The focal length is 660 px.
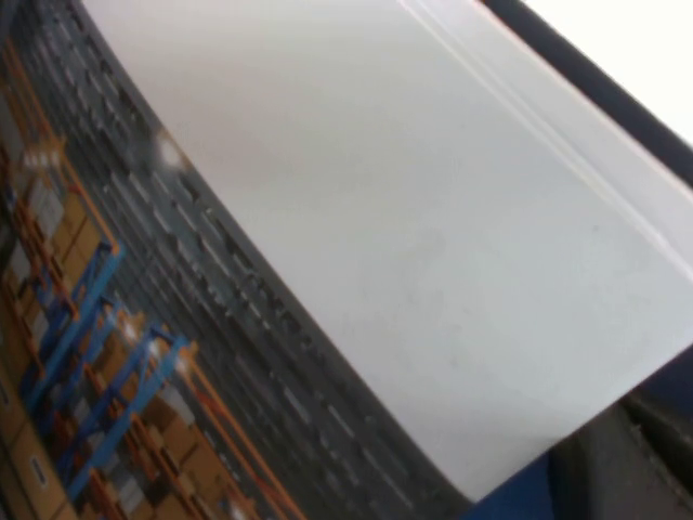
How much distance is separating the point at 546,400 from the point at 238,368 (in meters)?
0.055

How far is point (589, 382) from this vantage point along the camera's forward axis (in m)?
0.094

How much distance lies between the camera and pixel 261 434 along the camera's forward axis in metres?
0.120

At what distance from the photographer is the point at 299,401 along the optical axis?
0.114 metres

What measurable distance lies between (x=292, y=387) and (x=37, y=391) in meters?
0.086

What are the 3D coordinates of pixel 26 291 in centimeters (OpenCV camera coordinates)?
(-8.0, 0.6, 16.5)

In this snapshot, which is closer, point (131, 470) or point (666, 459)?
point (666, 459)

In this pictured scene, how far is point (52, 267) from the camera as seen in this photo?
0.157 meters

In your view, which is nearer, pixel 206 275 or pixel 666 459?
pixel 666 459

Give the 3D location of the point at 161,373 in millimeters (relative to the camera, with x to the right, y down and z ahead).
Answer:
(-38, 22, 135)

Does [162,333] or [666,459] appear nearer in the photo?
[666,459]

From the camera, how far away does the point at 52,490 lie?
166mm

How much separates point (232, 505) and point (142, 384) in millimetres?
32

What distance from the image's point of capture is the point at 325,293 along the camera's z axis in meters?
0.109

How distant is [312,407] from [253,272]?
0.085 feet

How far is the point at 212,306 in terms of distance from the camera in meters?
0.124

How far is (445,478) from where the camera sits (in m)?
0.101

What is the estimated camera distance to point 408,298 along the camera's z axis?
0.103 meters

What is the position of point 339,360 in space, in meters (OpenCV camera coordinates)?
(-0.002, 0.015, 0.108)
